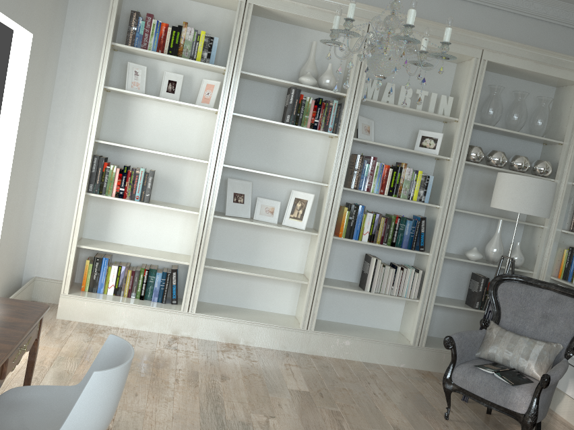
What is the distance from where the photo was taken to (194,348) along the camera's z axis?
14.7ft

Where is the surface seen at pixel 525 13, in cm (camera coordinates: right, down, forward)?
(210, -177, 523)

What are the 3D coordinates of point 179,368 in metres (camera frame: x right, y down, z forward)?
(-0.73, 1.04, 4.04)

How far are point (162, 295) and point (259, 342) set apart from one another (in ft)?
2.83

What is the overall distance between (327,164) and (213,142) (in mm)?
1029

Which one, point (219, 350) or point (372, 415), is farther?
point (219, 350)

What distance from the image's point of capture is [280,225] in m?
4.89

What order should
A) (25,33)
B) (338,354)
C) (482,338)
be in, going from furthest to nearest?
(338,354), (482,338), (25,33)

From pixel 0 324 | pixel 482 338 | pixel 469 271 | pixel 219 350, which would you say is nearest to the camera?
pixel 0 324

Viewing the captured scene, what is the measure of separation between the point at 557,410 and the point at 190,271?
305cm

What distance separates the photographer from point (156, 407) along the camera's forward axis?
3401mm

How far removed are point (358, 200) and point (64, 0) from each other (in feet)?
9.35

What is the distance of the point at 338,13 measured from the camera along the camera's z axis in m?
2.81

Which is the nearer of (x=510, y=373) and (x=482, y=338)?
(x=510, y=373)

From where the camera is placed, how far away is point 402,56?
2482mm

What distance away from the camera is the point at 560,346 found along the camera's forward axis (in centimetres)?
399

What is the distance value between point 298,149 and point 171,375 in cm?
216

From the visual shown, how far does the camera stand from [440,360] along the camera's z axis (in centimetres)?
509

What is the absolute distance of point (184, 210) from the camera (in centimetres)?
466

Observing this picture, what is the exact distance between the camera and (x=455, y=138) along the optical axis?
4.91m

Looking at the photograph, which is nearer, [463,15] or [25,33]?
[25,33]

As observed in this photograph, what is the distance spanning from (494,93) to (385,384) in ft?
8.55

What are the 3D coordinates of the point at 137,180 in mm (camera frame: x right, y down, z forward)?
(-1155, -271, 4616)
